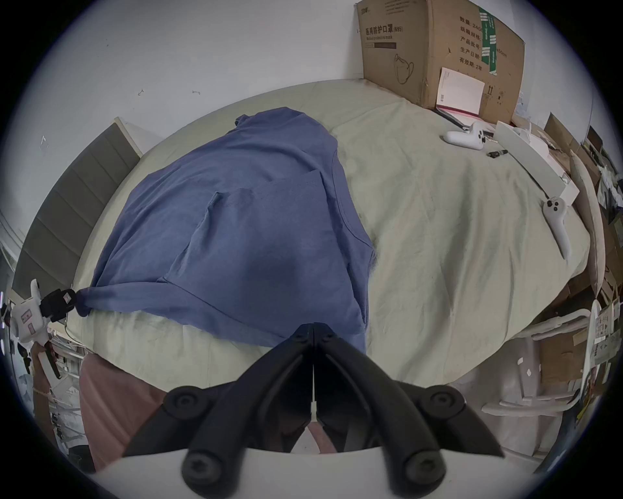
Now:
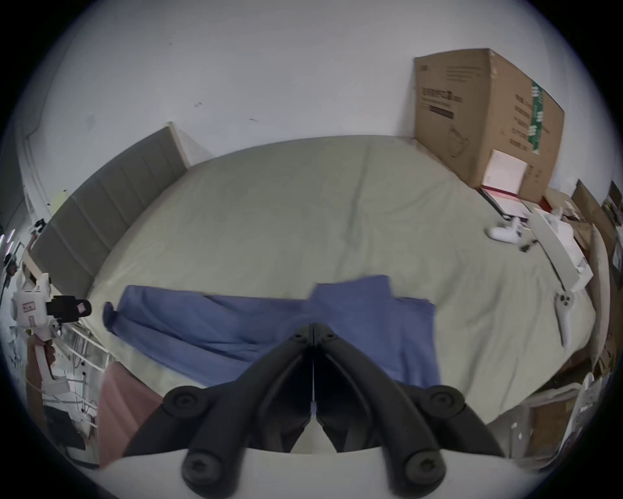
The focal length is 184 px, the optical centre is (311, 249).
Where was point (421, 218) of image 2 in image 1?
[360, 129]
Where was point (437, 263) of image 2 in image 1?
[381, 162]
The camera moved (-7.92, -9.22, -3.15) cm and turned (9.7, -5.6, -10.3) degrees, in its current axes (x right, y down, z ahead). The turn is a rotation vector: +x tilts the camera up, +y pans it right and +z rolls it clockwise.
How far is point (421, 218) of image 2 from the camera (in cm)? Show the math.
In image 1: (360, 129)
Lens distortion: too large to triangulate
Depth by eye ~ 36.4 cm
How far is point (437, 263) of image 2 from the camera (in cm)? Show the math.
In image 1: (381, 162)
Lens distortion: too large to triangulate
Depth by eye ~ 28.4 cm
